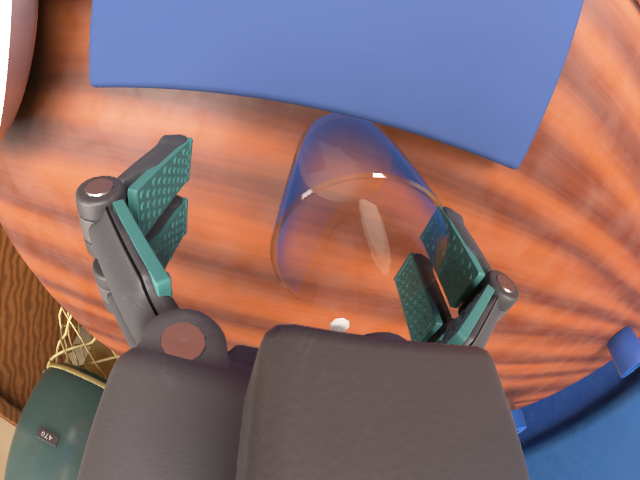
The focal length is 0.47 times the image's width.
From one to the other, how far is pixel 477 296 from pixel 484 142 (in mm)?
99

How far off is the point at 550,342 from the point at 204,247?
0.488 metres

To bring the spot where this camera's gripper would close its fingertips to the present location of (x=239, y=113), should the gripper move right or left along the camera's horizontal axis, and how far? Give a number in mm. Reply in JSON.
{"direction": "left", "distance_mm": 40}

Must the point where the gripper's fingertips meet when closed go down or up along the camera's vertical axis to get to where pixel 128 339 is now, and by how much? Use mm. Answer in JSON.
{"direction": "down", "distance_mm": 41}

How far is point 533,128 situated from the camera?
133mm

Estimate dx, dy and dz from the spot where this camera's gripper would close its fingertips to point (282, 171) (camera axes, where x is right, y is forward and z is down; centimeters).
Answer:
(-1.8, 4.5, -3.2)

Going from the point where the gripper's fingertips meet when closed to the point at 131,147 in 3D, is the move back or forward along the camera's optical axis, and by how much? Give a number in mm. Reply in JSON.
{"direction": "forward", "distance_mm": 29}

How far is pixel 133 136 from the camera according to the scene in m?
0.160

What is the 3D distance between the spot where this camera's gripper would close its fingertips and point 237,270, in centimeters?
12.1

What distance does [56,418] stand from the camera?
1.277 feet

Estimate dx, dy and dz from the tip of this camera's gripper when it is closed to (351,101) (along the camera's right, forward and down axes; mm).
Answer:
(21, -4, -56)

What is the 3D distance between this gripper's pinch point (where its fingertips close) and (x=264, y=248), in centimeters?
9.3

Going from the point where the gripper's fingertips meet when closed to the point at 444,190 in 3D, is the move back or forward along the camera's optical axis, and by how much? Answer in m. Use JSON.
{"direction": "forward", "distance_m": 0.053}

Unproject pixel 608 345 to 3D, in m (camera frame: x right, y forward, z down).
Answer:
(0.603, 0.386, 0.221)

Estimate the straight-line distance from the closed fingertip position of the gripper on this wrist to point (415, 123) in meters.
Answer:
0.072

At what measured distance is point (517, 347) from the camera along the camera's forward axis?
1.118ft

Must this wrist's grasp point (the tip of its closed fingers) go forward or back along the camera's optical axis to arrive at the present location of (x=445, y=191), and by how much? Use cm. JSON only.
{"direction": "forward", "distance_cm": 5.4}

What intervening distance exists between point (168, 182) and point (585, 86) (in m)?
0.259

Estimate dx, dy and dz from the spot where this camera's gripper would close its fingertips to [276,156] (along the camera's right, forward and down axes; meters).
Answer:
(-0.021, 0.039, -0.040)

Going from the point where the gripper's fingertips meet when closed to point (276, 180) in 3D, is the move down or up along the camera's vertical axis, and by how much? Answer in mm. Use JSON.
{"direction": "up", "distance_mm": 27}
